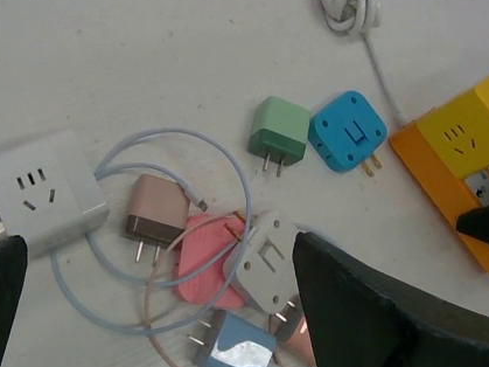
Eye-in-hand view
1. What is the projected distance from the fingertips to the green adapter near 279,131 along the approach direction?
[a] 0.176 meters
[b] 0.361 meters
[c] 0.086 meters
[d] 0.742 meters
[a]
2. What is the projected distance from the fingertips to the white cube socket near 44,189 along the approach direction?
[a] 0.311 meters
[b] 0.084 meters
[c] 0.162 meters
[b]
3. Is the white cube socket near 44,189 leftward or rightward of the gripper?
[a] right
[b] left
[b]
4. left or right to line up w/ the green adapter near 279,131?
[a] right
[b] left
[a]
